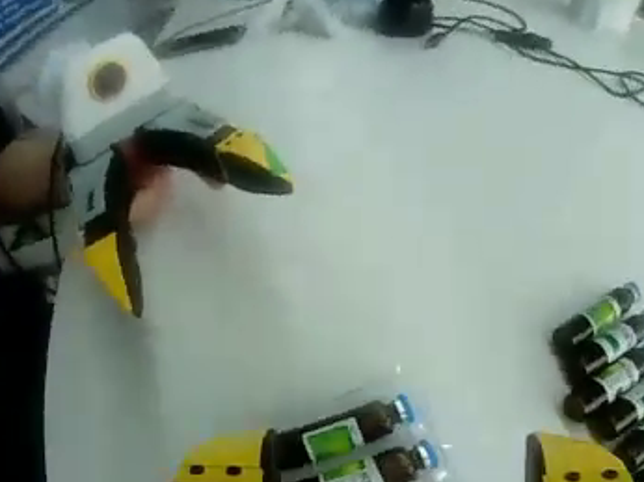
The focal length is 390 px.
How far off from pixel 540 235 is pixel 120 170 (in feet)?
0.94

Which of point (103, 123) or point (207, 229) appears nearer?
point (103, 123)

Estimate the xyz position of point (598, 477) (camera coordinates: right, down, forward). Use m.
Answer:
(0.060, 0.056, 0.062)

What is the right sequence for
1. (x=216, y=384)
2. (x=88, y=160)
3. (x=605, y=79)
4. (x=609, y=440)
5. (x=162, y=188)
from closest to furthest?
(x=609, y=440), (x=216, y=384), (x=88, y=160), (x=162, y=188), (x=605, y=79)

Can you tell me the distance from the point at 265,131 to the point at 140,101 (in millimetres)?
156

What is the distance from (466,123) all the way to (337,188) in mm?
147

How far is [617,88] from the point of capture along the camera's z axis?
38.3 cm

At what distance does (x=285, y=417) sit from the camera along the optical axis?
18.8 cm

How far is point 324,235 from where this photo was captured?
268mm

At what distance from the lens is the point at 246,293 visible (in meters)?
0.24

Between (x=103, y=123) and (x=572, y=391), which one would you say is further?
(x=103, y=123)

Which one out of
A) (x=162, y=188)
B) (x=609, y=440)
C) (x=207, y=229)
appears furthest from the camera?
(x=162, y=188)

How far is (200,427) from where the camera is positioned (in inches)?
7.46

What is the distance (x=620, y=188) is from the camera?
26.2 centimetres

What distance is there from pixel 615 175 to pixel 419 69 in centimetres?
25.6

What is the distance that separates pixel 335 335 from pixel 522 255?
13.1 centimetres

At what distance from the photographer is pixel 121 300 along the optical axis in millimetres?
166

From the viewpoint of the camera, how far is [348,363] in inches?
8.01

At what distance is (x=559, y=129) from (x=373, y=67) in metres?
0.23

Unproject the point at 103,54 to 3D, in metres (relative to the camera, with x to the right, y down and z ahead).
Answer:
(-0.139, -0.108, 0.193)

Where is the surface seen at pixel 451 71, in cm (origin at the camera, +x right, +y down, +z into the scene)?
(14.5, -20.3, 41.9)

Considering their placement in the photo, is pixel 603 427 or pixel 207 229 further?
pixel 207 229

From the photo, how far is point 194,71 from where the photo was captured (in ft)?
1.66
